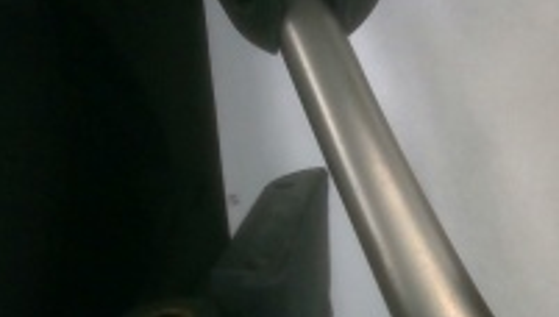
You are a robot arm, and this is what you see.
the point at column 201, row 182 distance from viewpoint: 17 cm
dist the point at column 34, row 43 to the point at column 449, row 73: 12 cm
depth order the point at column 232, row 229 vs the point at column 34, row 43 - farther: the point at column 34, row 43
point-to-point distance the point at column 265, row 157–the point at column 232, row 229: 2 cm
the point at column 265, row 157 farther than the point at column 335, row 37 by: 6 cm
